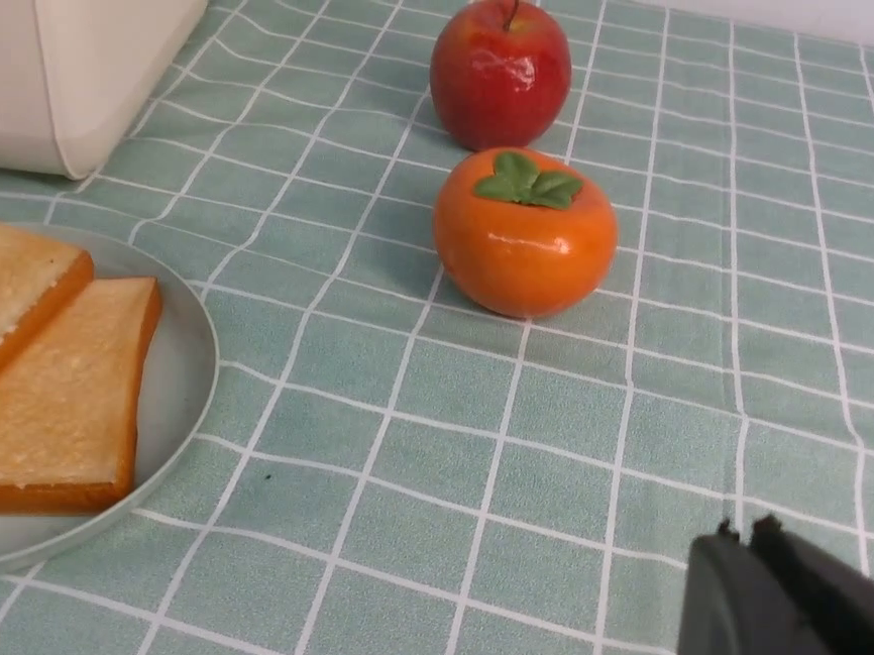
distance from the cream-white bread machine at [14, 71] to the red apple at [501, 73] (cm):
24.3
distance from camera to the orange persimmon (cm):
39.6
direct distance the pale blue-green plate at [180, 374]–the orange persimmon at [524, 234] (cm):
15.9
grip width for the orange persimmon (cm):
8.4
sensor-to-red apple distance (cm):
49.1
